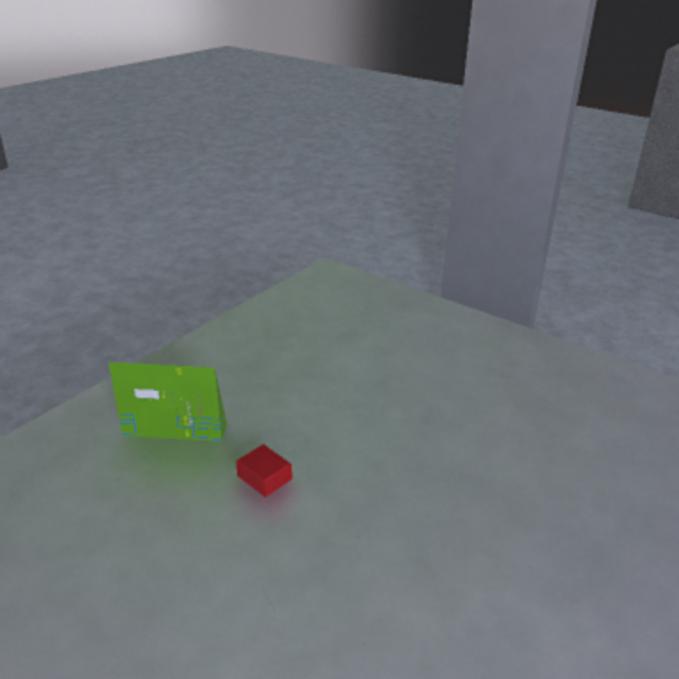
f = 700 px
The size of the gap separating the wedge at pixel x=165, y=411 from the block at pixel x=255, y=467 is 5.1 cm.
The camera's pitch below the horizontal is 32 deg.
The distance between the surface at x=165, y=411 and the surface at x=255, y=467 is 11.5 cm.
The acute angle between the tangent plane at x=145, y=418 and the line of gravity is 0 deg.
